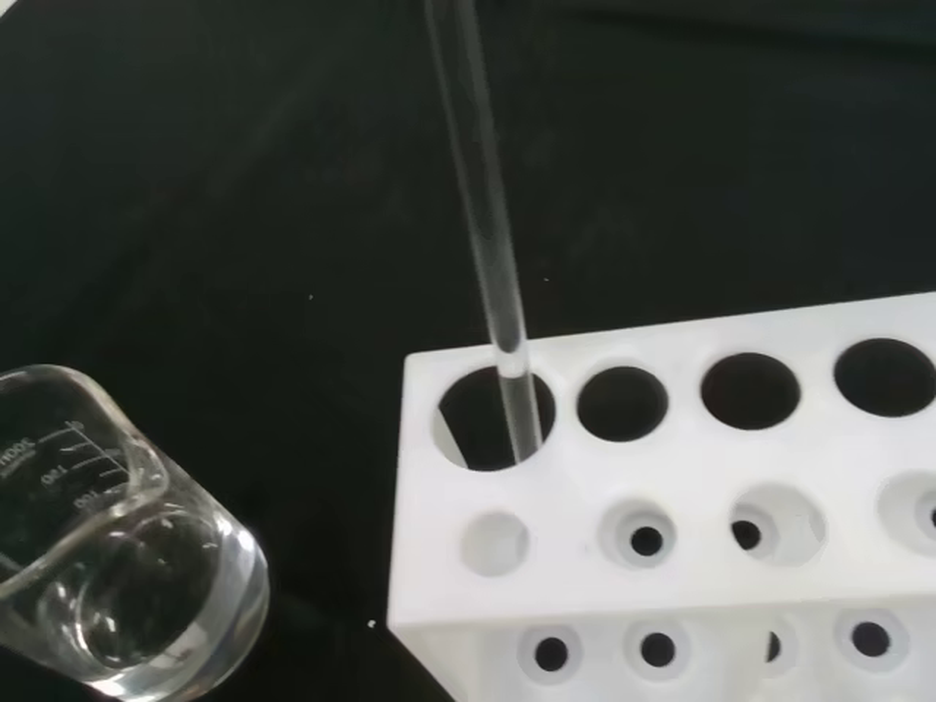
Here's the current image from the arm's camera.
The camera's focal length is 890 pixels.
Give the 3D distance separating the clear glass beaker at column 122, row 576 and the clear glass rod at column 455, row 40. About 0.191 metres
